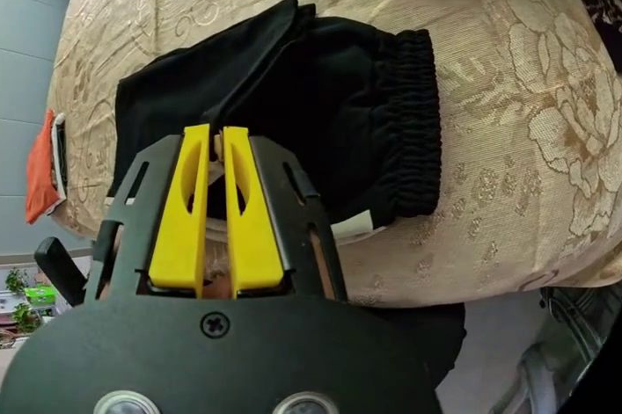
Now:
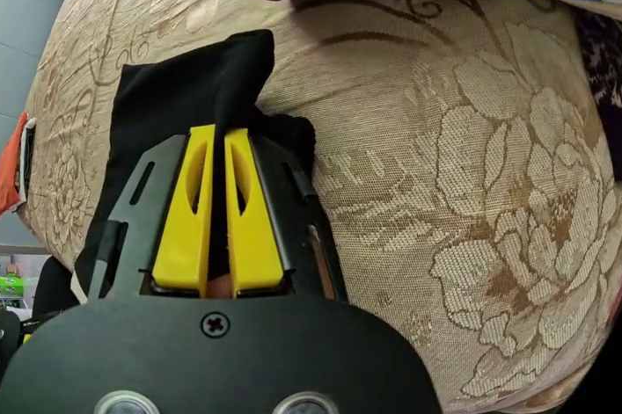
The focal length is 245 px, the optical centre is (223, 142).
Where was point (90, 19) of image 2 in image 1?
[118, 2]
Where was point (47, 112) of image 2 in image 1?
[79, 103]
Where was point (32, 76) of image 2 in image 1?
[44, 79]
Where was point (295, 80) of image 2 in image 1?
[400, 13]
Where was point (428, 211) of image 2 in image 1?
[518, 94]
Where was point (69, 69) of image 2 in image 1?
[102, 54]
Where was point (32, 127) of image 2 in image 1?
[62, 123]
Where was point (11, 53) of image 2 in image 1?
[20, 59]
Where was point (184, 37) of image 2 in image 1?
out of view
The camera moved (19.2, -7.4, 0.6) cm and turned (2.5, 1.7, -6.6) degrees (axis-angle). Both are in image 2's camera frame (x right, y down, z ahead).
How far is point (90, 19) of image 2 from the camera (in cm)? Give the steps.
Match in image 1: (118, 2)
Lens distortion: too large to triangulate
Estimated depth ≈ 97.1 cm
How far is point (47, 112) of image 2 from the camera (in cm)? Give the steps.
Match in image 1: (79, 103)
Lens distortion: too large to triangulate
Estimated depth ≈ 108.6 cm
